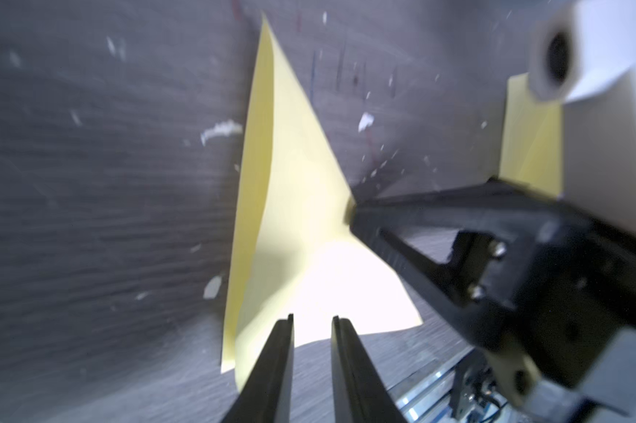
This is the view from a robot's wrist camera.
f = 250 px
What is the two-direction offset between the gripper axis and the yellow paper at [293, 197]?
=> Go 1 cm to the left and 4 cm up.
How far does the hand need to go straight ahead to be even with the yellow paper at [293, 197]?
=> 4 cm along the approach axis.
